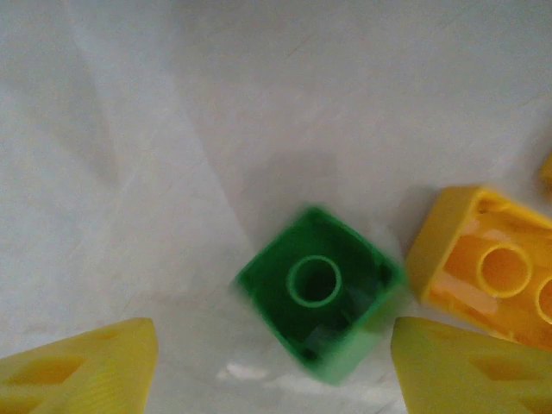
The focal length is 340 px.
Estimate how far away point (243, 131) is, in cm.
10.4
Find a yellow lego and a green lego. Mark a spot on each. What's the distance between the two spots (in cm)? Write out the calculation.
Yellow lego: at (479, 258), depth ≈ 8.1 cm
Green lego: at (323, 286), depth ≈ 9.4 cm
Gap across the image ≈ 3.7 cm
Depth gap = 9.4 - 8.1 = 1.3 cm
Total distance = sqrt(gap across the image^2 + depth gap^2) = sqrt(3.7^2 + 1.3^2) = 3.9 cm
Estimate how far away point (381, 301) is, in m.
0.081
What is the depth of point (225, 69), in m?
0.103
